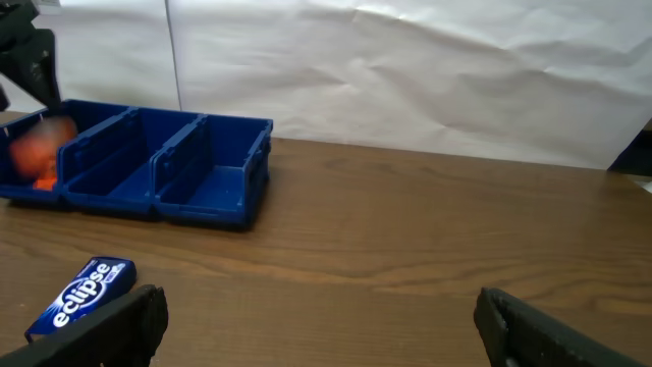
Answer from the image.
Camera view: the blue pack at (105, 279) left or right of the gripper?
Left
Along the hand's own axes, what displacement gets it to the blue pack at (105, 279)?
Left 7.2 inches; down 4.8 inches; forward 5.0 inches
